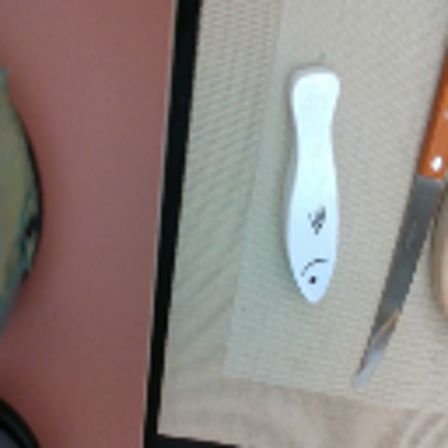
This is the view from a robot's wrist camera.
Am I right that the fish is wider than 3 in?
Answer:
No.
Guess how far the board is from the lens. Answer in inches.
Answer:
Seen from the camera, the board lies at a depth of 10.9 in.
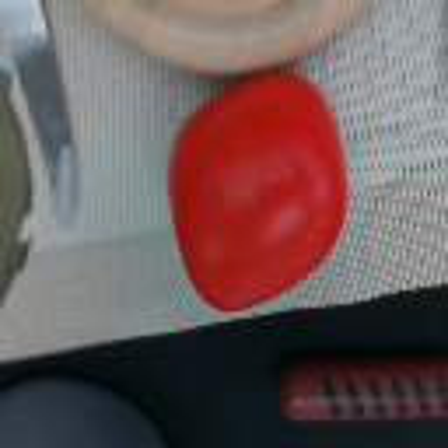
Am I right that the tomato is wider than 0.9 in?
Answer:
Yes.
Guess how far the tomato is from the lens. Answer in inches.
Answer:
Seen from the camera, the tomato lies at a depth of 4.8 in.
